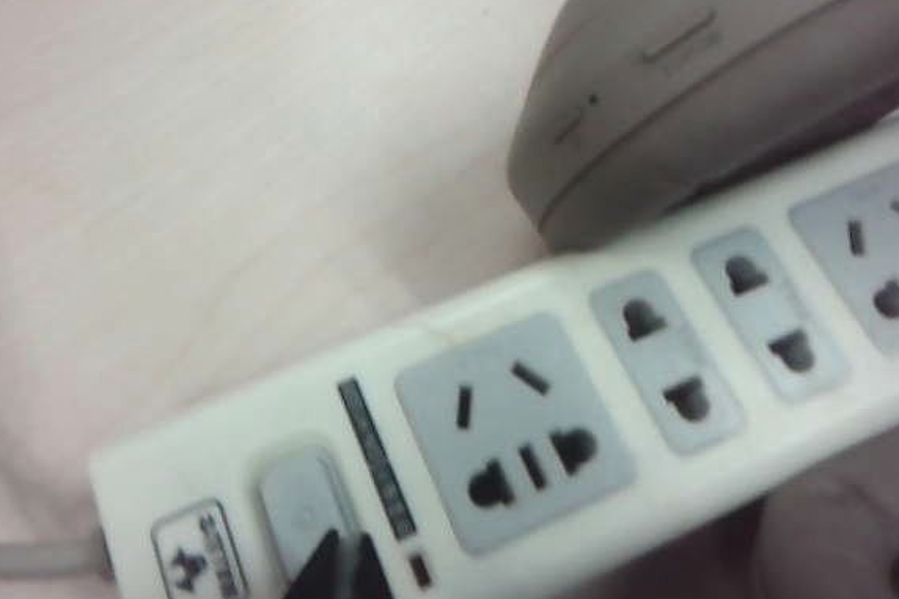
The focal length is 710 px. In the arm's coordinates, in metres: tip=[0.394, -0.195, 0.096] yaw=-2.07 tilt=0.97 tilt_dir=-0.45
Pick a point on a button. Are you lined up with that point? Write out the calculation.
Button: at (304, 497)
Where the gripper would land if it went straight down: (391, 572)
Error right in the picture ≈ -0.011 m
Error up in the picture ≈ 0.010 m
Picture right, in the arm's axes = (cos(yaw), sin(yaw)) = (cos(-2.07), sin(-2.07)) = (-0.479, -0.878)
Picture up, in the arm's axes = (-sin(yaw), cos(yaw)) = (0.878, -0.479)
Move = error right × picture right + error up × picture up = -0.011 × (-0.479, -0.878) + 0.010 × (0.878, -0.479) = (0.014, 0.005) m
Goal = tip + move = (0.394, -0.195) + (0.014, 0.005) = (0.408, -0.190) m
Distance to move = √(0.014² + 0.005²) = 0.015 m
Lined up (within 0.02 m)? 0.015 < 0.02, so yes
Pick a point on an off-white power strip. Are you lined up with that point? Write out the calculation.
Off-white power strip: at (538, 429)
Where the gripper would land if it went straight down: (391, 572)
Error right in the picture ≈ 0.029 m
Error up in the picture ≈ 0.022 m
Picture right, in the arm's axes = (cos(yaw), sin(yaw)) = (cos(-2.07), sin(-2.07)) = (-0.479, -0.878)
Picture up, in the arm's axes = (-sin(yaw), cos(yaw)) = (0.878, -0.479)
Move = error right × picture right + error up × picture up = 0.029 × (-0.479, -0.878) + 0.022 × (0.878, -0.479) = (0.005, -0.036) m
Goal = tip + move = (0.394, -0.195) + (0.005, -0.036) = (0.399, -0.231) m
Distance to move = √(0.005² + (-0.036)²) = 0.036 m
Lined up (within 0.02 m)? 0.036 ≥ 0.02, so no
